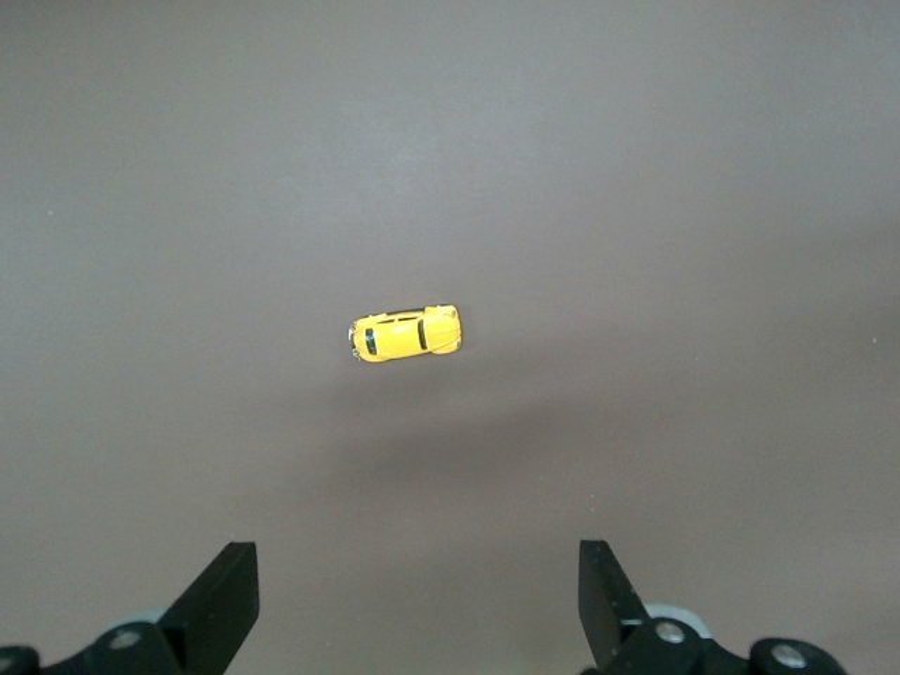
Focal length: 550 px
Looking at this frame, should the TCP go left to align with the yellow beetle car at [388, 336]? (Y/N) Y
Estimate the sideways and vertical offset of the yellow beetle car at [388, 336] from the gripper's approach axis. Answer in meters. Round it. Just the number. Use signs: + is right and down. -0.05, -0.04
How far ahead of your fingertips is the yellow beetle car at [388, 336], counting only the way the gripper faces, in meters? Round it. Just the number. 0.36
